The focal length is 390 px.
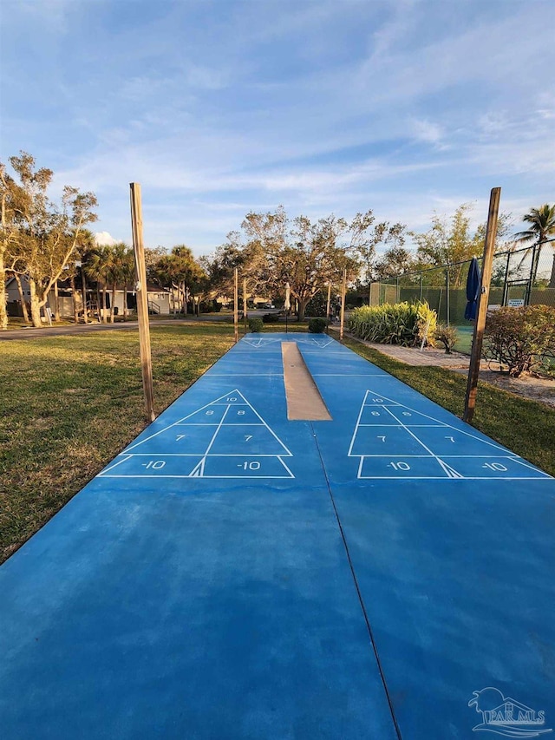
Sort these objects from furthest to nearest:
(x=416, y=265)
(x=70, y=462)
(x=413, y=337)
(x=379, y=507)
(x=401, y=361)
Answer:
(x=416, y=265)
(x=413, y=337)
(x=401, y=361)
(x=70, y=462)
(x=379, y=507)

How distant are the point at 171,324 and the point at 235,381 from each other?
1908 cm

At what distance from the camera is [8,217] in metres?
21.2

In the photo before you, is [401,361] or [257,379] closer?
[257,379]

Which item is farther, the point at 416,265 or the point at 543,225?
the point at 416,265

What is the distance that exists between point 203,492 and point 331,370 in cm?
640

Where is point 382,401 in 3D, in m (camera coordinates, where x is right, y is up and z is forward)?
(1.77, -0.52, 6.52)

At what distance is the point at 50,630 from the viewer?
1.99 m

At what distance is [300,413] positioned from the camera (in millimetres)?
5773

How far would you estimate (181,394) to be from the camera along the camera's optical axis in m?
6.86

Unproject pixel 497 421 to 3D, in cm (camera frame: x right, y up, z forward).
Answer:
(313, -73, 553)

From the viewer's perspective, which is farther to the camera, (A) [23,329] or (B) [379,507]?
(A) [23,329]

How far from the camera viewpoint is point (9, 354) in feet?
38.0

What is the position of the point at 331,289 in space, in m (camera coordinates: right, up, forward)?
(3.80, 5.65, 27.27)

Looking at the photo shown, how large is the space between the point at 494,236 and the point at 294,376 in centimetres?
475

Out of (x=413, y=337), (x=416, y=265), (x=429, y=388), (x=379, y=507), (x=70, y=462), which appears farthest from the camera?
(x=416, y=265)

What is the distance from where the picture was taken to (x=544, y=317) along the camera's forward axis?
24.6 ft

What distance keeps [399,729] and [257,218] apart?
26586 mm

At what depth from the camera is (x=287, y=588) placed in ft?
7.47

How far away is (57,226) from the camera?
23859mm

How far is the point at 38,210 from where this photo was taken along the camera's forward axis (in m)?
22.6

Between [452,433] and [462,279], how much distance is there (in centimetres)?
2195

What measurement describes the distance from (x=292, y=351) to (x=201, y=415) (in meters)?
7.46
